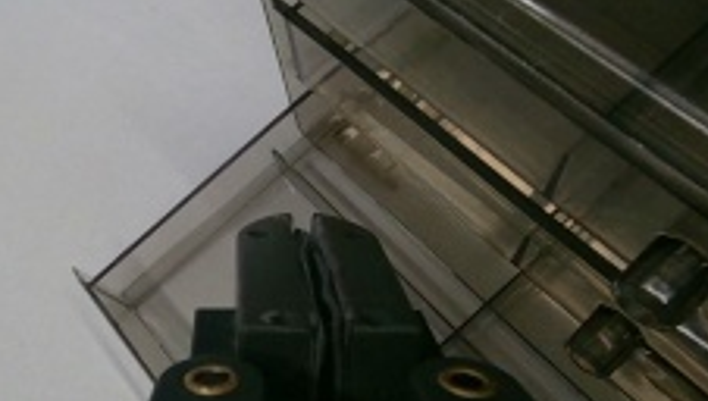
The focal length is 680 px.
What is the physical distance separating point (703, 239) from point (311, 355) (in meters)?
0.059

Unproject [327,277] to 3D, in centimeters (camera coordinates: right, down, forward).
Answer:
(-0.4, 1.0, 9.0)

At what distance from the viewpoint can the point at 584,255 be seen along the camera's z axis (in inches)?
5.11

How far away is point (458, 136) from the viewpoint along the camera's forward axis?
0.137m

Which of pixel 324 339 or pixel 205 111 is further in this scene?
pixel 205 111

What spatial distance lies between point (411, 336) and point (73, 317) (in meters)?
0.157

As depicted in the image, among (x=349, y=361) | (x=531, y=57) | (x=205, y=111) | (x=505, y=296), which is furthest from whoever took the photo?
(x=205, y=111)

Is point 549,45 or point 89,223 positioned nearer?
point 549,45

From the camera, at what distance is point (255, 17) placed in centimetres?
24.0

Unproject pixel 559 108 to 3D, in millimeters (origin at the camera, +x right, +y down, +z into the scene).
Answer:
(29, -13, 105)

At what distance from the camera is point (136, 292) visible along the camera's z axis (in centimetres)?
20.4

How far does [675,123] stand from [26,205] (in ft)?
0.642

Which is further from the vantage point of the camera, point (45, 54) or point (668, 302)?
point (45, 54)

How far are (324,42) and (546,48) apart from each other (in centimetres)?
6.1

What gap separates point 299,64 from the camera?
0.573ft

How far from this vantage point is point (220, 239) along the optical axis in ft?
0.685

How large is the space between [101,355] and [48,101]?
99 mm

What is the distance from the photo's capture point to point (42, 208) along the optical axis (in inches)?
8.59

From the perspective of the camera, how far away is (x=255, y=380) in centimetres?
6.9

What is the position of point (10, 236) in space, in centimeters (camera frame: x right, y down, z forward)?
(-11.6, 1.2, 21.5)

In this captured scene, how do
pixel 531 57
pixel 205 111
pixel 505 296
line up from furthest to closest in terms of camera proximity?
pixel 205 111, pixel 505 296, pixel 531 57

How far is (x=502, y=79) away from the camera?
4.39 inches

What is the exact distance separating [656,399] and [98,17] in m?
0.216
